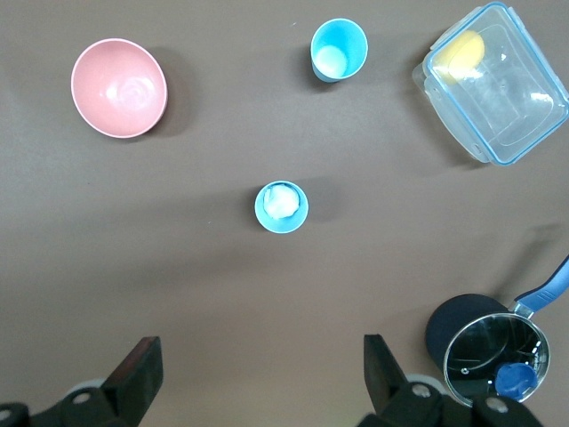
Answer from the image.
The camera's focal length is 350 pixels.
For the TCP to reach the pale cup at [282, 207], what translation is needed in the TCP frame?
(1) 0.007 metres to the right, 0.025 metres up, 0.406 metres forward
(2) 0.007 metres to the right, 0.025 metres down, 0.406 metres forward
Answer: (1)
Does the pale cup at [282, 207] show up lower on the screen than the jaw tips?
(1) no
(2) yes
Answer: (1)
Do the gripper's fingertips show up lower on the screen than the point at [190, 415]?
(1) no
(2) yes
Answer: (1)
